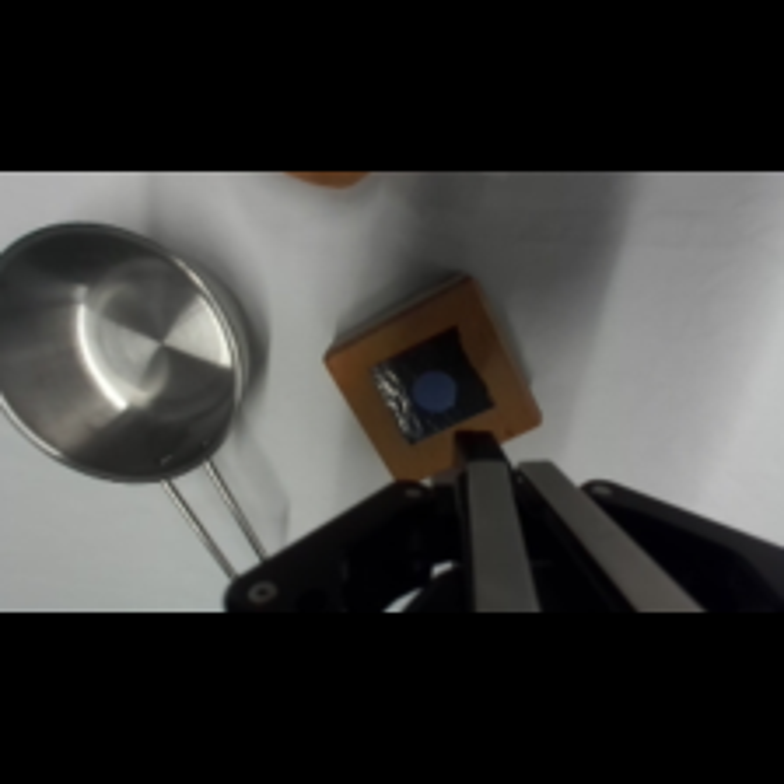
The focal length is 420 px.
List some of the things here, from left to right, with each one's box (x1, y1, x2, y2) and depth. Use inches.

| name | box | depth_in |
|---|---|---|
| stainless steel pot | [0, 224, 266, 578] | 10.4 |
| wooden square block | [326, 276, 542, 480] | 8.4 |

